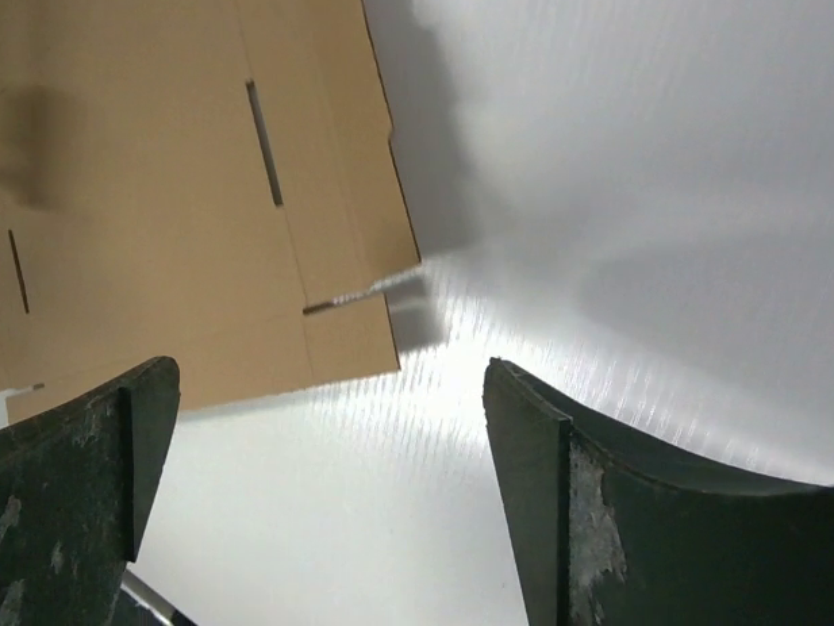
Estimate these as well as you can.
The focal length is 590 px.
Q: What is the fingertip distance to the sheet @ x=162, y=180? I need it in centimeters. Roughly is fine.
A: about 16cm
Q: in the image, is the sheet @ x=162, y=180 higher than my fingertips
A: yes
